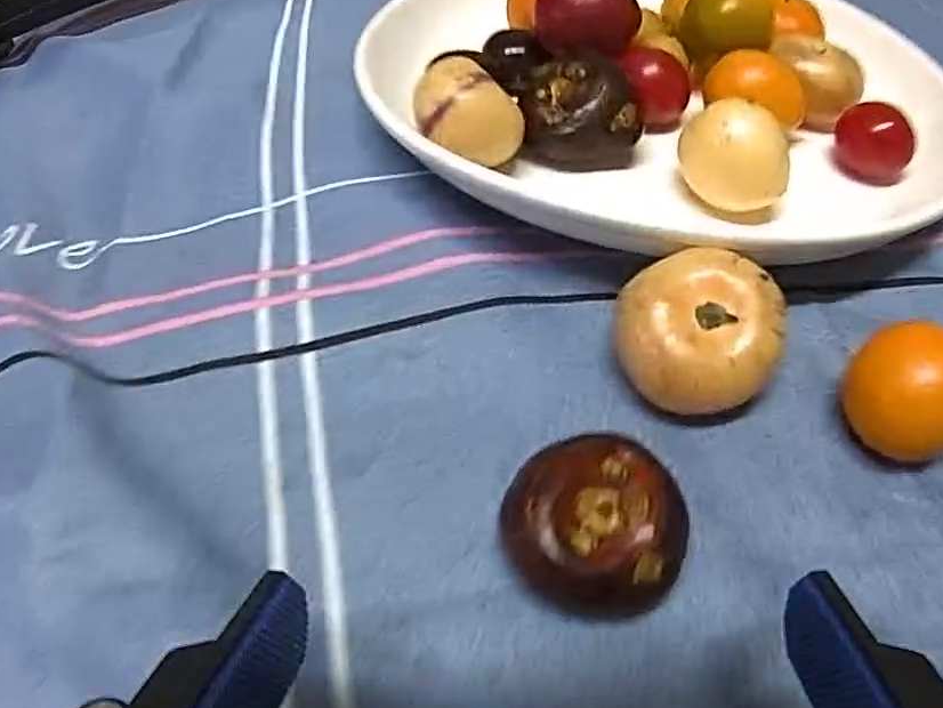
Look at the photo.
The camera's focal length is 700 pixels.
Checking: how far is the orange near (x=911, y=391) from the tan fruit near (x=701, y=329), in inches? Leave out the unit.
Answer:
2.2
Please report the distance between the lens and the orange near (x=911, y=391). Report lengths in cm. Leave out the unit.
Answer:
15.9
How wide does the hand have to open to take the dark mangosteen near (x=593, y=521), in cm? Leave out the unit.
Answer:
4.0
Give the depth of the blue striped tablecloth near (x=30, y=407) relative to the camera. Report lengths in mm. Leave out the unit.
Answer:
170
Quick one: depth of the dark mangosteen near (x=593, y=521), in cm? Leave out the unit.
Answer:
14.4
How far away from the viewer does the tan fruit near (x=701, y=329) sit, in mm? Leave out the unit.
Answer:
172
